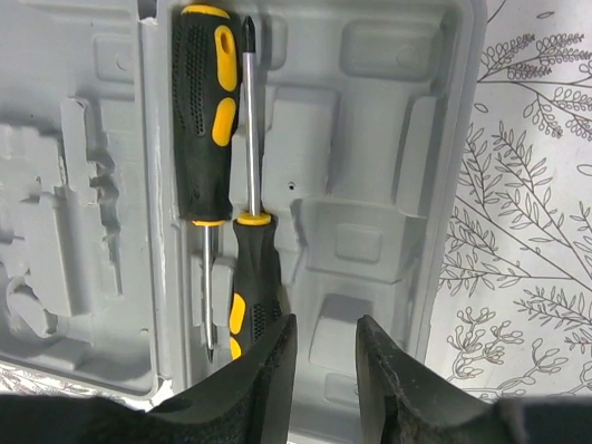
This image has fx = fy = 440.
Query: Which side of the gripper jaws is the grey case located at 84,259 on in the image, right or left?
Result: left
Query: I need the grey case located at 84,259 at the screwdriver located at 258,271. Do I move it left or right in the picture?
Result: right
